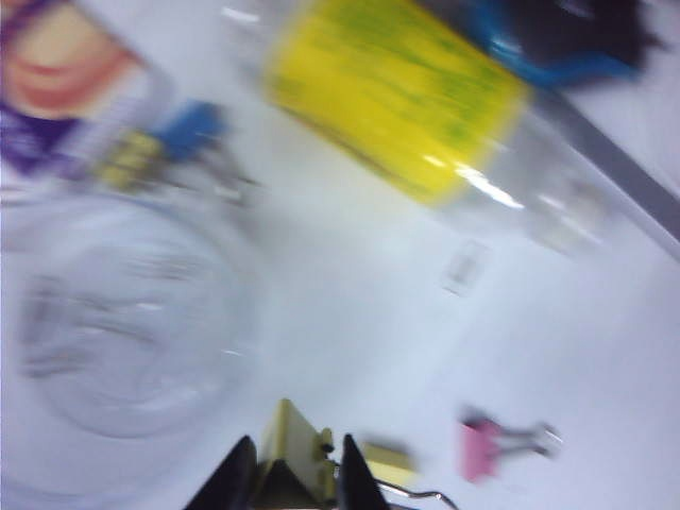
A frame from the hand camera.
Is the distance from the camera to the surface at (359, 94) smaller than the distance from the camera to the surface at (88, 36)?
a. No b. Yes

b

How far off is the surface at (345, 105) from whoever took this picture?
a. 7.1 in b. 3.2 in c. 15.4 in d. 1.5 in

a

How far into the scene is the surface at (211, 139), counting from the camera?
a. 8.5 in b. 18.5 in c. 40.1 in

a

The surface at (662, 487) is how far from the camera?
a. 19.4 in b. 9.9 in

b

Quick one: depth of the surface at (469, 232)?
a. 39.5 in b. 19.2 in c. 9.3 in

c

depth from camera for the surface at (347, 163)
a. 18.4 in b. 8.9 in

b

